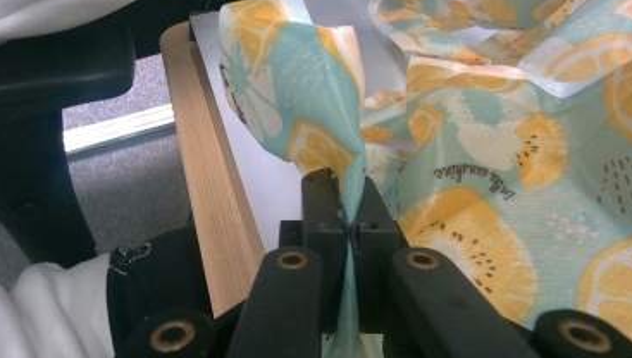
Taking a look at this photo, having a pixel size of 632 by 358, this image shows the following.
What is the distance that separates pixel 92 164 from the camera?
105.5 cm

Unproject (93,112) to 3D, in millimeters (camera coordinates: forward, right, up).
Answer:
(1175, -716, 214)

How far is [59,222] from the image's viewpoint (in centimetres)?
34.5

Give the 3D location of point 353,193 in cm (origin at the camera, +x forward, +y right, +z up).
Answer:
(9.2, 0.9, -0.4)

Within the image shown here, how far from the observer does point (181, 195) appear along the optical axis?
1.009 meters

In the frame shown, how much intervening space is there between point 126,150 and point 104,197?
0.530ft

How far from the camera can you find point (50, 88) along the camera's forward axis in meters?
0.229

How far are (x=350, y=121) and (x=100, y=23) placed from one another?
0.252 meters

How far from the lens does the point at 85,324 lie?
0.246m

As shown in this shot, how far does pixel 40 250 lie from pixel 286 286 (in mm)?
400

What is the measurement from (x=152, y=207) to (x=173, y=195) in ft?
0.202

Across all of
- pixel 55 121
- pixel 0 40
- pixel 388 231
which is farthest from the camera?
pixel 55 121

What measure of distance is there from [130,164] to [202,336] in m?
1.133

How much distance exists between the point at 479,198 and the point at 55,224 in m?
0.364

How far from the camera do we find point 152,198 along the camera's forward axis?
3.278 feet

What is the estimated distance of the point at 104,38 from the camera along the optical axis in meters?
0.253

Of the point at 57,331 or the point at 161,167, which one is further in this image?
the point at 161,167

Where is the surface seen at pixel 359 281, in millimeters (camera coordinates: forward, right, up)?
(81, 9, -22)

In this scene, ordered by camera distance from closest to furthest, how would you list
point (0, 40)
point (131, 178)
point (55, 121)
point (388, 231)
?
1. point (388, 231)
2. point (0, 40)
3. point (55, 121)
4. point (131, 178)

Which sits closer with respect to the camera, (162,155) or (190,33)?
(190,33)

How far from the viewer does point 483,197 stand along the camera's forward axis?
19.4 centimetres

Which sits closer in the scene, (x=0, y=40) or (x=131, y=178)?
(x=0, y=40)

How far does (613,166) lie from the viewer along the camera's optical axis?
19.4 cm
